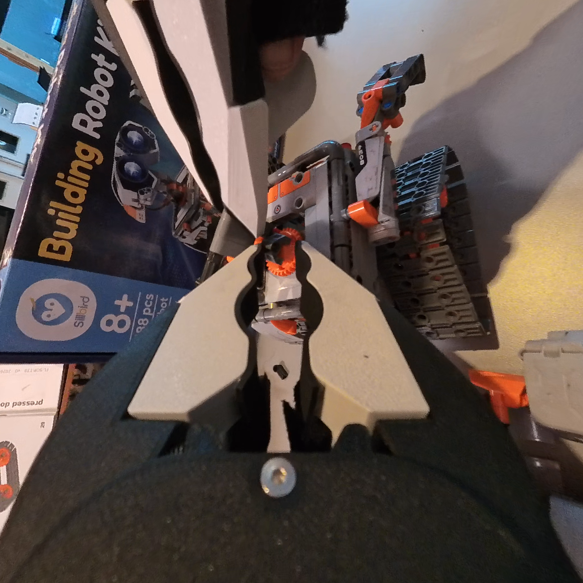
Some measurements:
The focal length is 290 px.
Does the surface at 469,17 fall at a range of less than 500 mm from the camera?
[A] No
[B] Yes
B
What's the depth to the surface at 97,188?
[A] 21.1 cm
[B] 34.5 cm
A
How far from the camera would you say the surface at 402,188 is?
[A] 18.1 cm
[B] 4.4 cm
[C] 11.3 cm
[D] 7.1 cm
A
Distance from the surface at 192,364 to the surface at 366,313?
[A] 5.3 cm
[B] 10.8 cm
A
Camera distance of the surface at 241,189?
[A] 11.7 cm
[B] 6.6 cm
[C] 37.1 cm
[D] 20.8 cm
A
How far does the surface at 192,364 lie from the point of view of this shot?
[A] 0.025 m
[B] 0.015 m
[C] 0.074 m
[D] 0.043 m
C
